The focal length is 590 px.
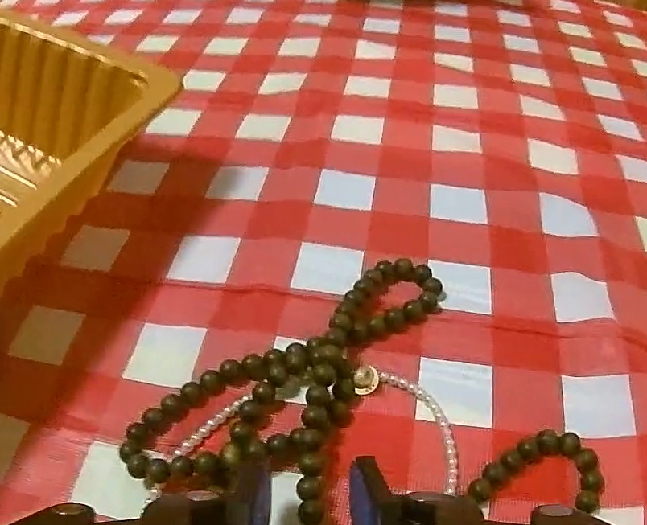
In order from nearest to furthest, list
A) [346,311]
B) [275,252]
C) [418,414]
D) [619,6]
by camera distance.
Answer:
[418,414] < [346,311] < [275,252] < [619,6]

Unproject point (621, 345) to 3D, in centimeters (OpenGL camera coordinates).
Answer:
(12.1, -3.1, -22.1)

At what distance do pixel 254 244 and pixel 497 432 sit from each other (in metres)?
0.132

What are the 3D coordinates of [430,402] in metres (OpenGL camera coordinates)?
(0.038, -0.049, -0.206)

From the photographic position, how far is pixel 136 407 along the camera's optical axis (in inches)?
8.11

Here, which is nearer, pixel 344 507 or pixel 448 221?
pixel 344 507

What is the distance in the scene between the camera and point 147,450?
0.631 feet

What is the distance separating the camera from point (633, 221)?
0.282 meters

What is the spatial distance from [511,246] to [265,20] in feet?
0.975

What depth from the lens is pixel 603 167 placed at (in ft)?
1.031

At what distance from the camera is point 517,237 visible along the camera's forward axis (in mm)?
270

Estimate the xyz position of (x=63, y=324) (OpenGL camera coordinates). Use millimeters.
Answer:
(-108, -24, -234)

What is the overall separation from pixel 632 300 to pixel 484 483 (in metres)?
0.121

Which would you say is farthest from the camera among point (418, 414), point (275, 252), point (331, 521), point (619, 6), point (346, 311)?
point (619, 6)

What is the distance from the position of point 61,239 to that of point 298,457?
0.533ft

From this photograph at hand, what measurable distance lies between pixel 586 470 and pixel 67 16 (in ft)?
1.742

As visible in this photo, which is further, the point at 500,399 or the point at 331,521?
the point at 500,399

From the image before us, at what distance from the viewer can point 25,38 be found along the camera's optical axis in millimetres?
273

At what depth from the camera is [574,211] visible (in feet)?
0.937

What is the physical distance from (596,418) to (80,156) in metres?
0.220

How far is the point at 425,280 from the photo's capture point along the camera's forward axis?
0.809ft

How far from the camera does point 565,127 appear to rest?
13.54 inches

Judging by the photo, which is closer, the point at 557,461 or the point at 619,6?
the point at 557,461
